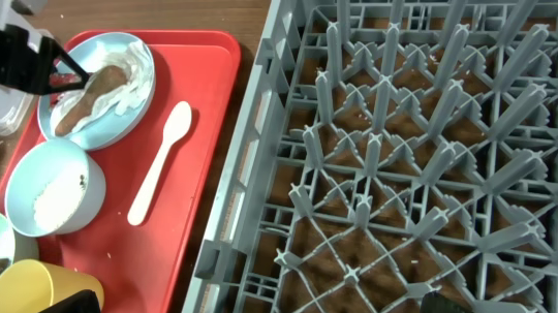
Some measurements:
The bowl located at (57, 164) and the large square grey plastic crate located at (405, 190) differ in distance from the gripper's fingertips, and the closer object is the large square grey plastic crate.
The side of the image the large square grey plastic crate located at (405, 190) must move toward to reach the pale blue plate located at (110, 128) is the left.
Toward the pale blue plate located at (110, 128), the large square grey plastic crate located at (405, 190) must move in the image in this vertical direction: up.
